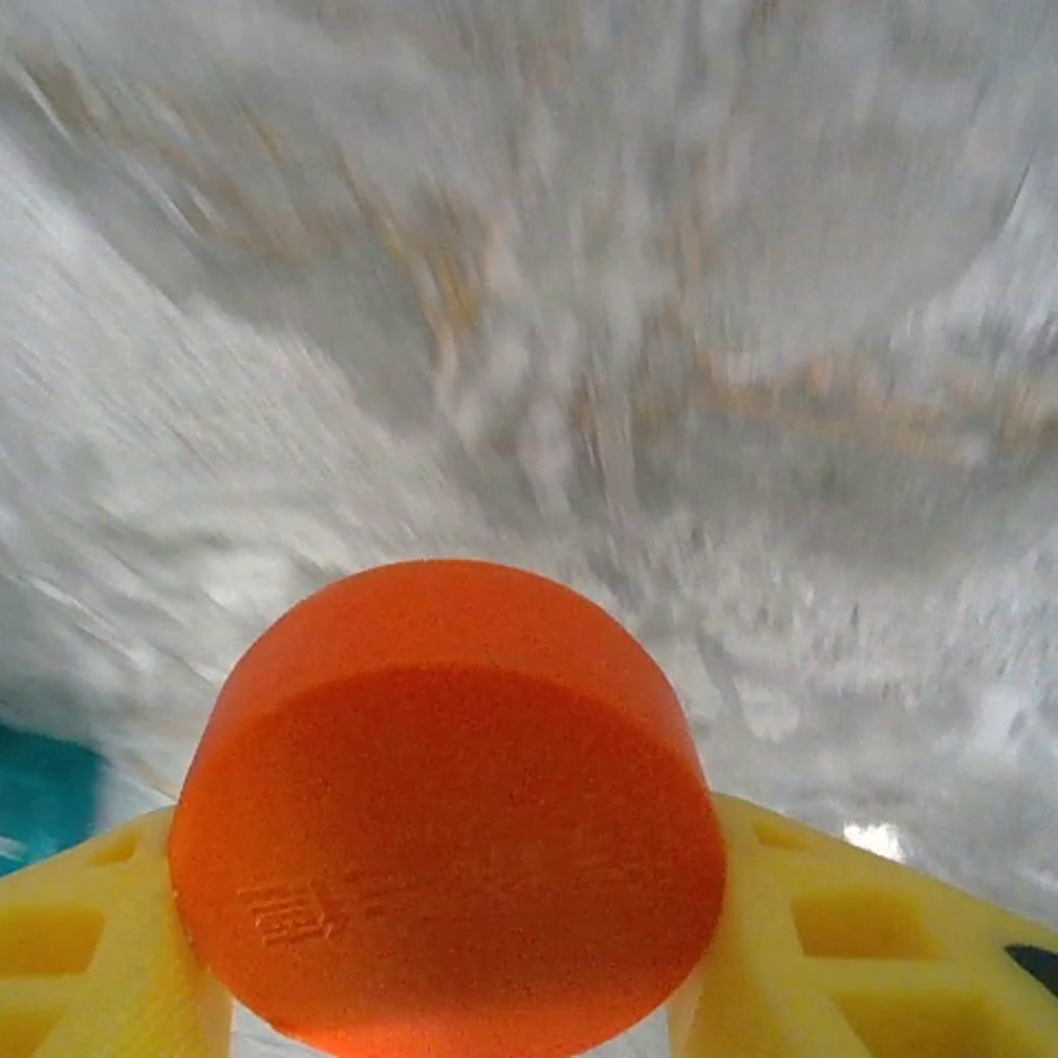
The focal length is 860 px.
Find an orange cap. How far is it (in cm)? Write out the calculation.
Location: (446, 847)
Endpoints: (177, 808), (710, 808)
Size in the image = 710 - 177 = 533 px
Actual size ~ 4.5 cm
Depth = focal length * actual size / size in the image = 860 * 4.5 / 533 = 7.3 cm
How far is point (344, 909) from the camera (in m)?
0.075
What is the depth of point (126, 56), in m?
0.193
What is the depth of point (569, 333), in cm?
18.5
